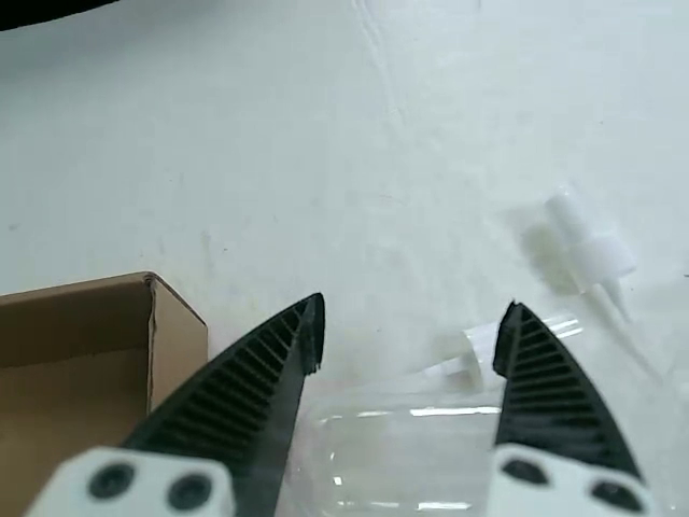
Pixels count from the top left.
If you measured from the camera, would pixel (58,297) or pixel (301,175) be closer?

pixel (58,297)

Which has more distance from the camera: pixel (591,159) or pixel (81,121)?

pixel (81,121)

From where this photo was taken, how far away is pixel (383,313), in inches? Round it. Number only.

8

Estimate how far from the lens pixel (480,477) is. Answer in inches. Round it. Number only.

7

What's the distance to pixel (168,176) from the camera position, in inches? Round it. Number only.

11

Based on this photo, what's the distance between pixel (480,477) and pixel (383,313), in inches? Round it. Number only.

3

